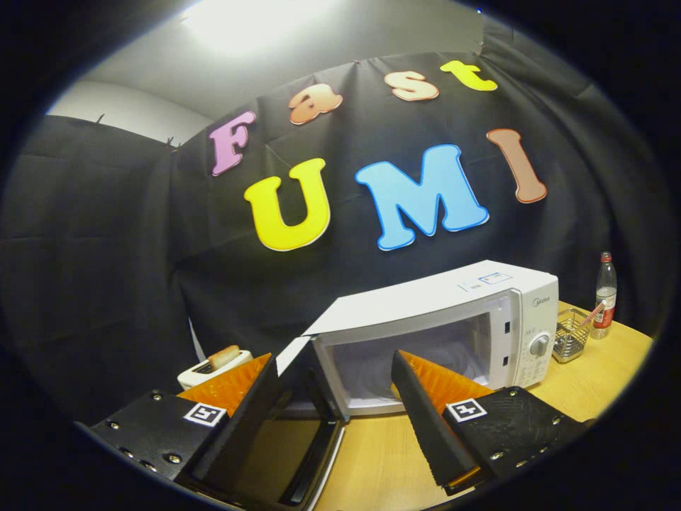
Comparing the toaster at (213, 365) and the surface at (203, 387), the smaller distance from the camera belongs to the surface at (203, 387).
Comparing the surface at (319, 372) and the surface at (257, 142), the smaller distance from the camera belongs to the surface at (319, 372).
Comparing the surface at (351, 186) and the surface at (481, 390), the smaller distance from the camera belongs to the surface at (481, 390).
Comparing the surface at (174, 226) and the surface at (455, 256), the smaller distance from the camera belongs to the surface at (455, 256).
Measured point to point, the surface at (174, 226) and the toaster at (213, 365) are 0.777 m apart.
Straight-line distance, the surface at (319, 372) to the surface at (455, 256): 0.498 m.
